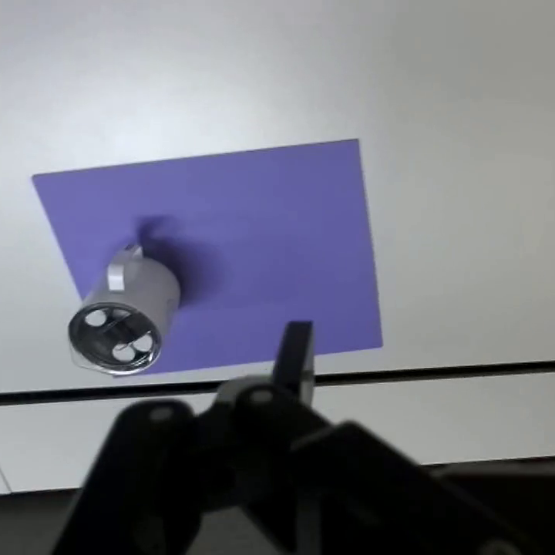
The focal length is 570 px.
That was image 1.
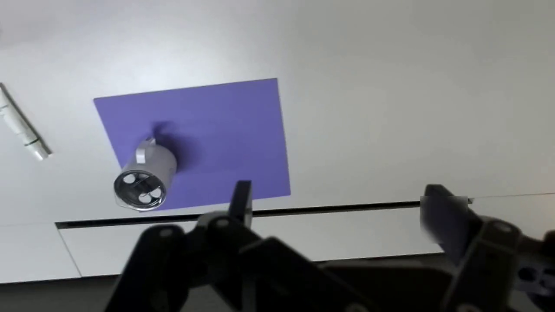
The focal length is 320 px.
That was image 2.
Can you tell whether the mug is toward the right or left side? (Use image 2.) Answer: left
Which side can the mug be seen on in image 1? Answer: left
